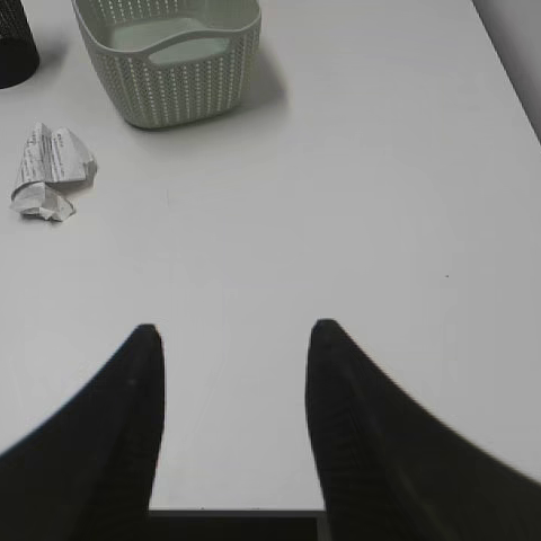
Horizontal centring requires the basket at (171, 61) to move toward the right.
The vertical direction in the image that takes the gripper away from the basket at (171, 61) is down.
